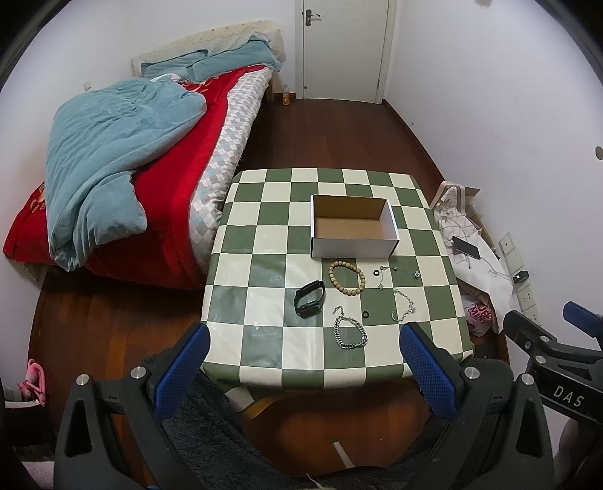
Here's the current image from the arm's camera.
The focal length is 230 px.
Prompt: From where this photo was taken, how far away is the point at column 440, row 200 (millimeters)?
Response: The distance between the lens and the point at column 440, row 200 is 850 mm.

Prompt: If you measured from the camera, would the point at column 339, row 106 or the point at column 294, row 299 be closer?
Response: Looking at the point at column 339, row 106 and the point at column 294, row 299, what sits nearer the lens is the point at column 294, row 299.

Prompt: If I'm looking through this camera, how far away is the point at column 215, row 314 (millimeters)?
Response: In camera coordinates, the point at column 215, row 314 has a depth of 414 mm.

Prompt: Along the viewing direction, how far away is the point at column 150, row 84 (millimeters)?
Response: The point at column 150, row 84 lies at roughly 762 mm from the camera.

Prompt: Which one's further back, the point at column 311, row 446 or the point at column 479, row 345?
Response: Between the point at column 311, row 446 and the point at column 479, row 345, the one lying at greater depth is the point at column 479, row 345.

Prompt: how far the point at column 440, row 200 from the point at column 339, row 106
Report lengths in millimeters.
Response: The vector from the point at column 440, row 200 to the point at column 339, row 106 has a length of 1632 mm.

